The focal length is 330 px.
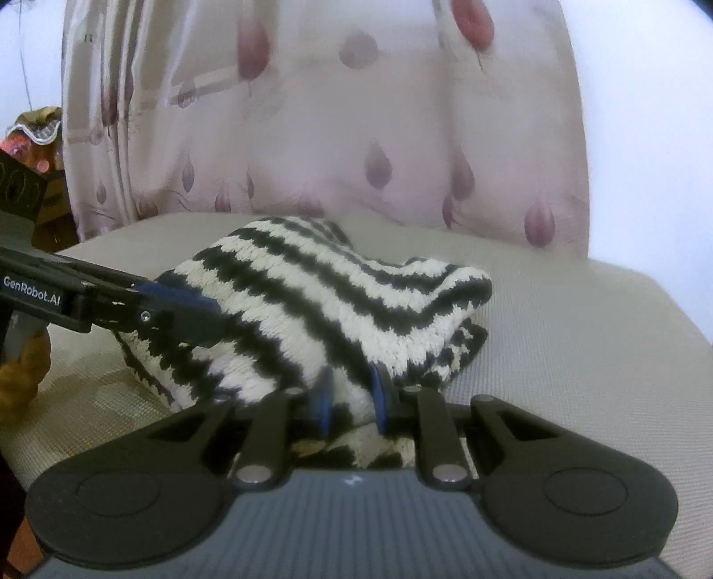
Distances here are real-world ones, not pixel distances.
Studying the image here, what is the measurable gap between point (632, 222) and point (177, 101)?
103.4cm

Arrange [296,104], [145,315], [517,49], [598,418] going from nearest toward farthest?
1. [145,315]
2. [598,418]
3. [517,49]
4. [296,104]

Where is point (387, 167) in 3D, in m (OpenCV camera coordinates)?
(0.053, -0.244, 0.556)

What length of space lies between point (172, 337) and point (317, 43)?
574 mm

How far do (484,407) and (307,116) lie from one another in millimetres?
623

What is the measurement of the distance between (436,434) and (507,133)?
0.508m

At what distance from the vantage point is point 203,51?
0.551 metres

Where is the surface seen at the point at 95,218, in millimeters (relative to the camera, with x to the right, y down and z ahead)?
(-992, -322, 929)

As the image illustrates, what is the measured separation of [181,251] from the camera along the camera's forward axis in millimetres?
546

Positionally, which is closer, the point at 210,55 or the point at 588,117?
the point at 588,117

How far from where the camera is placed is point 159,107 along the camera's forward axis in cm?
64.1

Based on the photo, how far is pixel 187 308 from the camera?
0.621 ft

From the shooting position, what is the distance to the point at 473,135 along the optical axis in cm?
44.6

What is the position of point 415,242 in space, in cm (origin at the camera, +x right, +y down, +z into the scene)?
(10.1, -10.9, 57.7)

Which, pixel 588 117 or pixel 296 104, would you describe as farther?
pixel 296 104

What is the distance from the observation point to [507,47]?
1.158ft

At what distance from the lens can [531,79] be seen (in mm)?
368

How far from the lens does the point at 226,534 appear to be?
0.135 ft

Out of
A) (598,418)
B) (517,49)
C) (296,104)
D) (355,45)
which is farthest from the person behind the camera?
(296,104)

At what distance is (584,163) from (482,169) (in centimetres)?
17.7

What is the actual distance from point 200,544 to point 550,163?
57.2cm

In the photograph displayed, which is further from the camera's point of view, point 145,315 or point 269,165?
point 269,165

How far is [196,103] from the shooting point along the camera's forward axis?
62.8 centimetres
